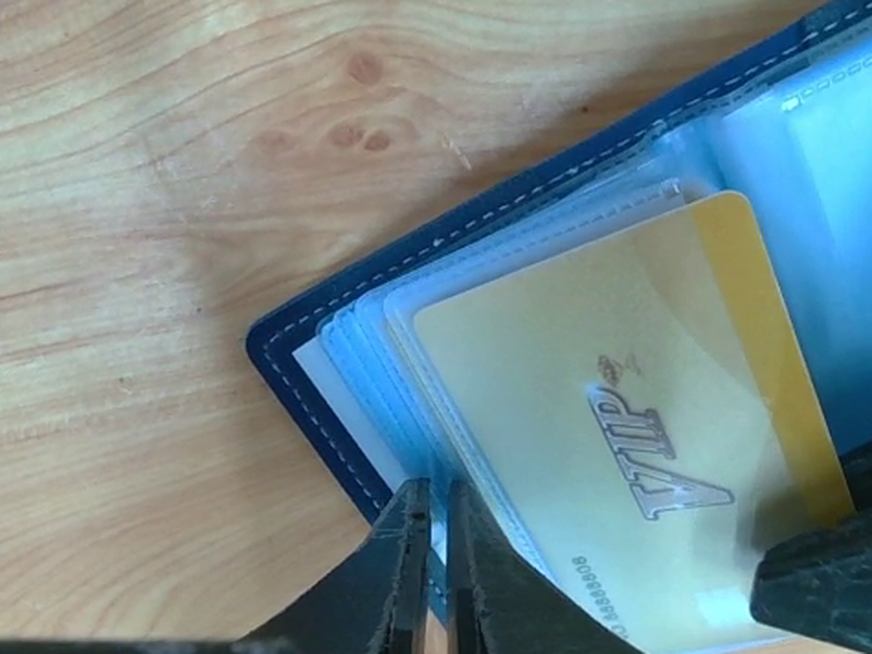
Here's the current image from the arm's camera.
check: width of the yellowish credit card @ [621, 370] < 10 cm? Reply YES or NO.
YES.

